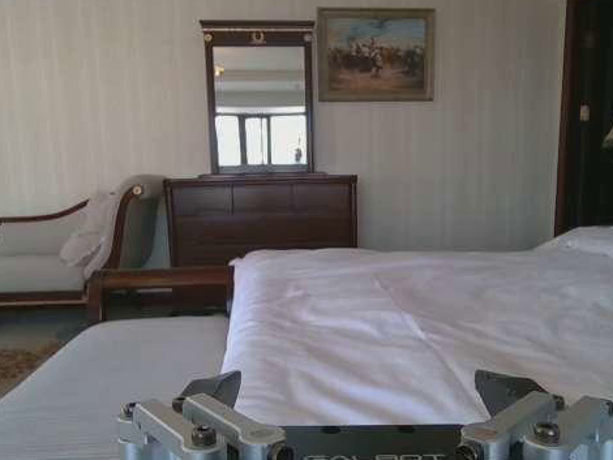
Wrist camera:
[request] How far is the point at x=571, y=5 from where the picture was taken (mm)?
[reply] Around 3528 mm.
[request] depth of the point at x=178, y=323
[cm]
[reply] Around 151.8 cm.
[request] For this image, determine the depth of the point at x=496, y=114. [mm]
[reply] Around 3691 mm.
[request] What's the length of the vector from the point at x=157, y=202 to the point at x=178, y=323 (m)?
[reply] Around 1.931 m.
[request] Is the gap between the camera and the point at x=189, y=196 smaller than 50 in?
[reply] No.
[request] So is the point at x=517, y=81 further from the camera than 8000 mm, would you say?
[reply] No.
